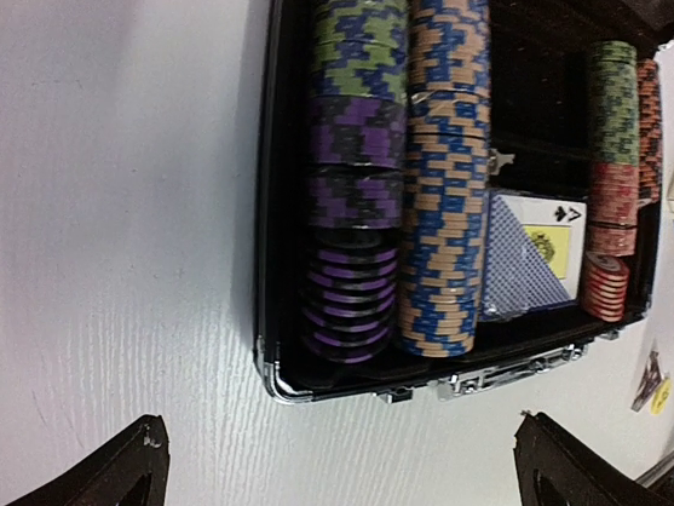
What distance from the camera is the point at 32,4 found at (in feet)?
0.387

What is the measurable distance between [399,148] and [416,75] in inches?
1.43

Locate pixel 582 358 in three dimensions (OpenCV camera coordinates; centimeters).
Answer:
(20.0, 8.9, 28.9)

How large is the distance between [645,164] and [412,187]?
19.8cm

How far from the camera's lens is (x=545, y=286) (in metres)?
0.212

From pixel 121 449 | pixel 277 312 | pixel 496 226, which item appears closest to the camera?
pixel 121 449

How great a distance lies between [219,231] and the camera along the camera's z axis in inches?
6.58

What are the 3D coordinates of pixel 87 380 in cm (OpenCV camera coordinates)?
(-10.9, 5.7, 15.3)

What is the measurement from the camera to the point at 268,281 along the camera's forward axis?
0.468 feet

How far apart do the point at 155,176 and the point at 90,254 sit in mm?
42

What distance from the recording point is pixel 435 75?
150 mm

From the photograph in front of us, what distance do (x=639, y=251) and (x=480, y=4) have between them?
0.766 feet

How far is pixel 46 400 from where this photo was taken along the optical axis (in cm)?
14.5

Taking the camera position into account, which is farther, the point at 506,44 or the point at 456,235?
the point at 506,44

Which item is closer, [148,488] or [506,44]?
[148,488]

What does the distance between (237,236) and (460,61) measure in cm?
11.7

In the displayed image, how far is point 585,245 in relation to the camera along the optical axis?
0.746ft

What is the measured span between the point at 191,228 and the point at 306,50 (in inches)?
3.31

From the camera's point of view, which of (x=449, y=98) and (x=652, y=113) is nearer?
(x=449, y=98)

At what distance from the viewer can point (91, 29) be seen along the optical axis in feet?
0.432

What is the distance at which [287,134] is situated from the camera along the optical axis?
139mm

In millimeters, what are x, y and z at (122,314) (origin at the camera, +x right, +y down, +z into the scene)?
(-90, 26, 156)

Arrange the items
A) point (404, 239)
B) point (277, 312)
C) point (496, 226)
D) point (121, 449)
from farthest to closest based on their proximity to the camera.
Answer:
point (496, 226) > point (404, 239) > point (277, 312) > point (121, 449)
